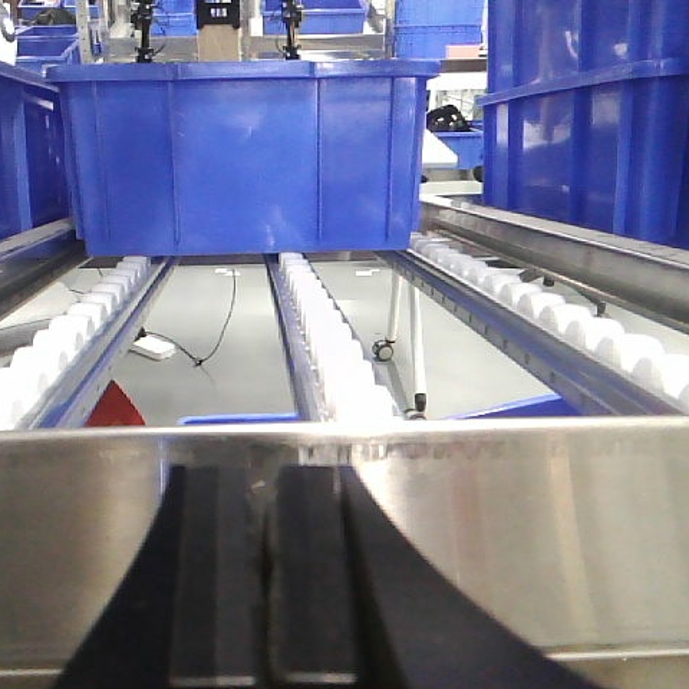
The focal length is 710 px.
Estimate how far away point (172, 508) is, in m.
0.097
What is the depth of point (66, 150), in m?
0.689
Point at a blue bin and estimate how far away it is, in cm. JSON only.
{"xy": [249, 160], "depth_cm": 67.8}
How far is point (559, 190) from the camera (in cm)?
77.6
